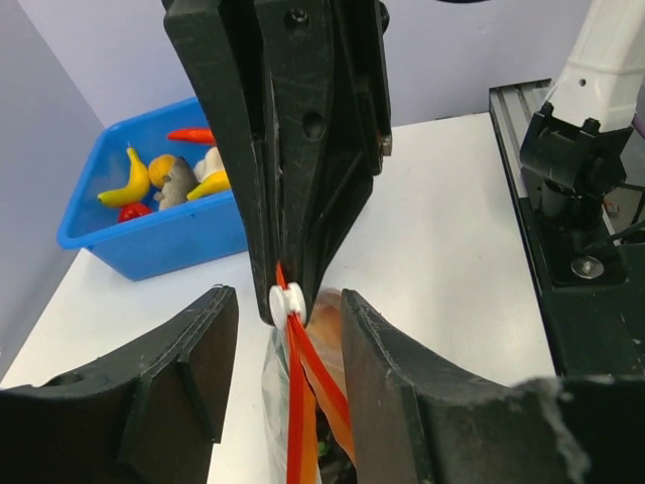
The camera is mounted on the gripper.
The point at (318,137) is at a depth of 150 millimetres.
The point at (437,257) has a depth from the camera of 548 millimetres.
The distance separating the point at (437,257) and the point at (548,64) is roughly 413 millimetres.
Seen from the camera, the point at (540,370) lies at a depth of 427 millimetres.
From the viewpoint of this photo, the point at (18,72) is 689 millimetres away.
